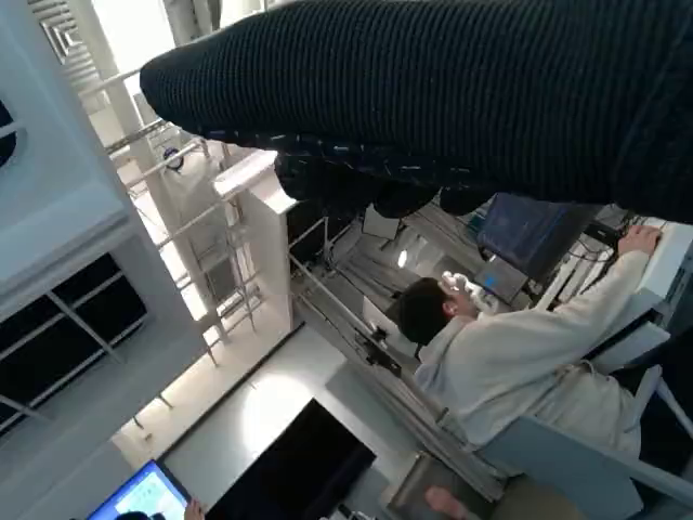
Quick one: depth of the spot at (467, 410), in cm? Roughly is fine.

approx. 110 cm

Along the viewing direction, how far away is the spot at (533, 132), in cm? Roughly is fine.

approx. 6 cm

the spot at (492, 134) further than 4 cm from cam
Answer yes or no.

yes

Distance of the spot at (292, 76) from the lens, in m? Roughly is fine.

approx. 0.07 m

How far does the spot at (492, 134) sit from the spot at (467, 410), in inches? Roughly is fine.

approx. 45 in

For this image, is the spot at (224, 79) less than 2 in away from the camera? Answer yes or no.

no

